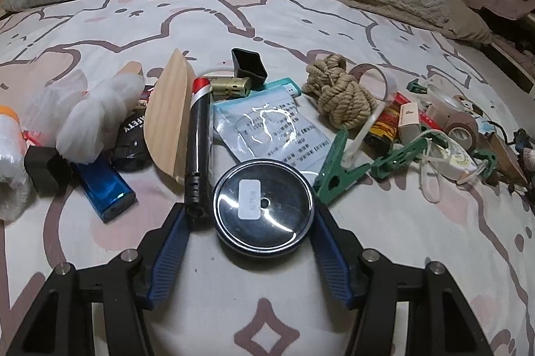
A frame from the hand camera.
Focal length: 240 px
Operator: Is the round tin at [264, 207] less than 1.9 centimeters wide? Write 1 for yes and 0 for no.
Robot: 0
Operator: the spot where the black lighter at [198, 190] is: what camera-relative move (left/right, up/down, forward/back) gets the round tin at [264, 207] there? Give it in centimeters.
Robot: left: 3.0 centimeters; up: 0.7 centimeters; forward: 0.5 centimeters
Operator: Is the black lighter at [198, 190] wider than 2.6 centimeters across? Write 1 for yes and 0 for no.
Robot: 0
